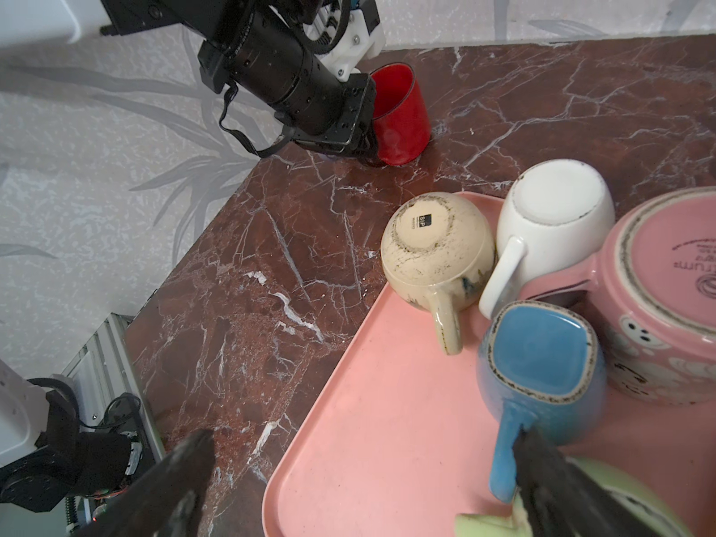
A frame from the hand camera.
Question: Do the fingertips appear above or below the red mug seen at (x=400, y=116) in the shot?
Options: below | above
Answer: below

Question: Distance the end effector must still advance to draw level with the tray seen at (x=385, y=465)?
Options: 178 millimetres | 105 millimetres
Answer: 105 millimetres

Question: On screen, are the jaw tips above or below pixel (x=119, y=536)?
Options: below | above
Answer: above

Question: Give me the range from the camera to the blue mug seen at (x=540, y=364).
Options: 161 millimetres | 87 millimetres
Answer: 161 millimetres

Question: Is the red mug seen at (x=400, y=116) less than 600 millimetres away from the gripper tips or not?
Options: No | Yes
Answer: Yes

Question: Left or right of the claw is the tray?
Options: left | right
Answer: right

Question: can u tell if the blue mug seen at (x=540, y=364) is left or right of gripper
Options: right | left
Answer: right

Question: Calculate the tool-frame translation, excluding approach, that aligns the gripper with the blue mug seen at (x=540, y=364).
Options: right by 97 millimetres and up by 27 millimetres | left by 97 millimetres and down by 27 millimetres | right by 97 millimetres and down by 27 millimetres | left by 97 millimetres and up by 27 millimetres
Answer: right by 97 millimetres and down by 27 millimetres

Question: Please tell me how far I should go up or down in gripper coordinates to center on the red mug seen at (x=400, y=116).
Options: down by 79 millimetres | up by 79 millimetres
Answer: up by 79 millimetres

